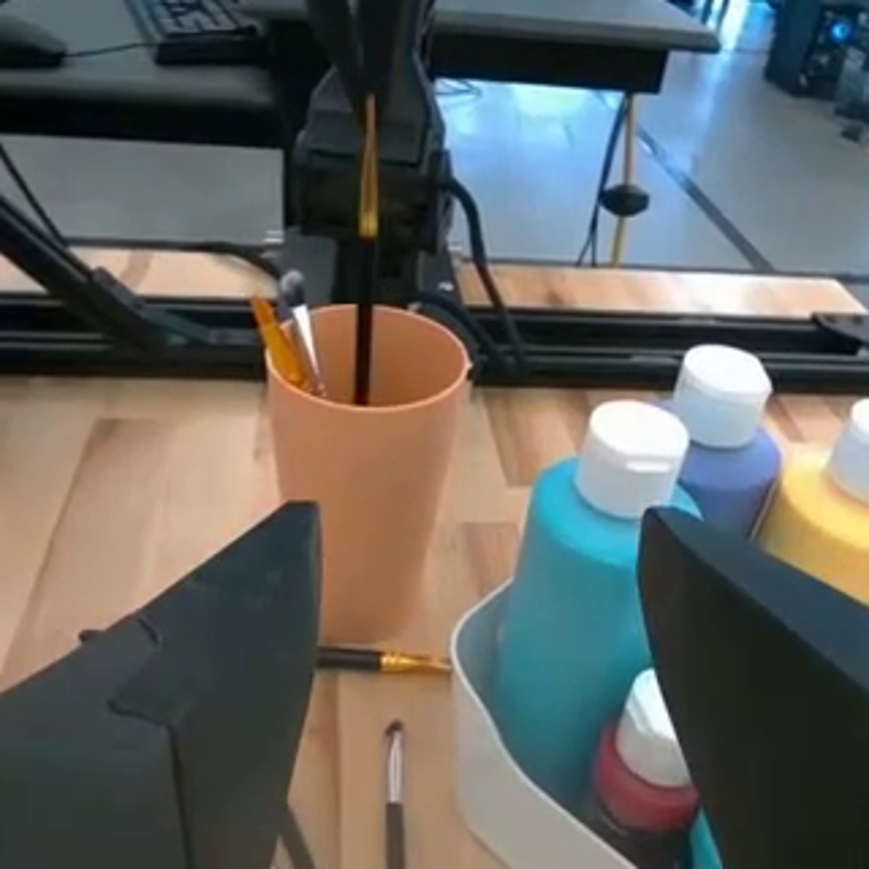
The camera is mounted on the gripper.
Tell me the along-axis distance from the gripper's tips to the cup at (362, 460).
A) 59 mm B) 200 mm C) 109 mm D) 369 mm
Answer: B)
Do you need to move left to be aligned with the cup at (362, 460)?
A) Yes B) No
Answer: A)
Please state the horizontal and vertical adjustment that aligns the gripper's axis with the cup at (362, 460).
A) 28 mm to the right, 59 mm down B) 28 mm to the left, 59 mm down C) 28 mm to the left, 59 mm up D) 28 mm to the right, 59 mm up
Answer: B)
